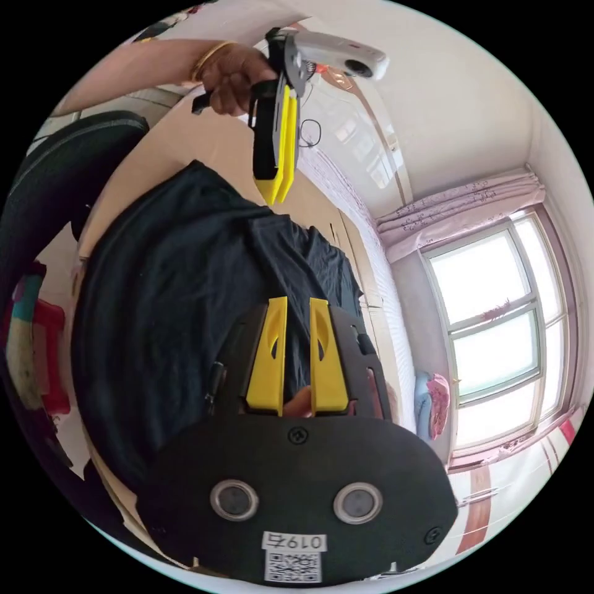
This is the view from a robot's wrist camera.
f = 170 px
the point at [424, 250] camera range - 239.5 centimeters
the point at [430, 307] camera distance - 218.7 centimeters
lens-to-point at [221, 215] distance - 27.1 centimeters
